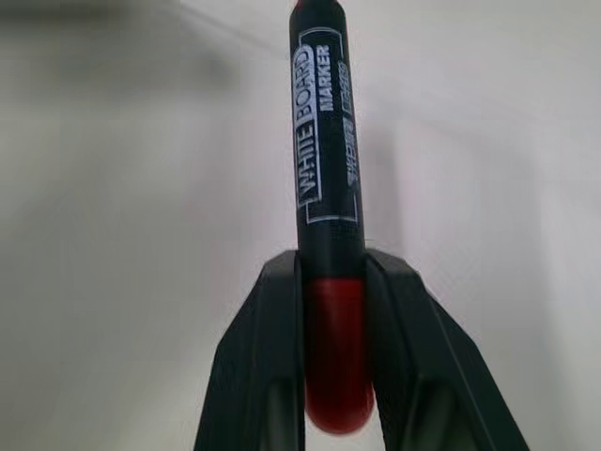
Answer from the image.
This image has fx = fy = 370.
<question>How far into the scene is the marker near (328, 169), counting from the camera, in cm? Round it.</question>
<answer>About 9 centimeters.</answer>
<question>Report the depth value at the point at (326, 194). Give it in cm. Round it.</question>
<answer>About 9 centimeters.</answer>
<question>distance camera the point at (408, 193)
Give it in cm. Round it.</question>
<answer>About 19 centimeters.</answer>
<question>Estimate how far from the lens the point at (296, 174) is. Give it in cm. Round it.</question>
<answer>About 10 centimeters.</answer>
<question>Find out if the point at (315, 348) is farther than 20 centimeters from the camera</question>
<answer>No.</answer>
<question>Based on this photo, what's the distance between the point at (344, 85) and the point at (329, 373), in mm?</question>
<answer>About 71 millimeters.</answer>
